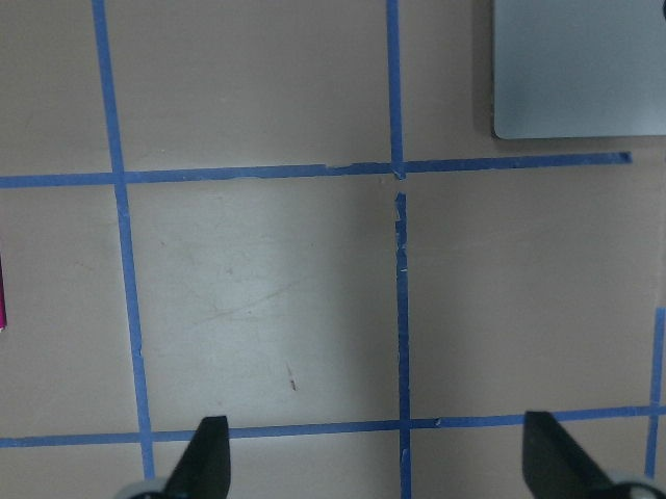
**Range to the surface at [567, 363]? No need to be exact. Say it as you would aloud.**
Forty-five centimetres.

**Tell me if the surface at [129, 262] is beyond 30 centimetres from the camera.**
Yes.

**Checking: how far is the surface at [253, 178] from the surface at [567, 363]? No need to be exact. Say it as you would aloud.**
Thirty-four centimetres.

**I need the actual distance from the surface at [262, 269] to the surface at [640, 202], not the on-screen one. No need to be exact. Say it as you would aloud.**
Thirty-four centimetres.

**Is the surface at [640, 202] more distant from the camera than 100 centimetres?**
No.

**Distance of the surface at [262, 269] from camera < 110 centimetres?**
Yes.

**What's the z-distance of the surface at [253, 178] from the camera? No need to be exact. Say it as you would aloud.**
Forty-two centimetres.

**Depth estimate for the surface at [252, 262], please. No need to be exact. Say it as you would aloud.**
Forty-three centimetres.

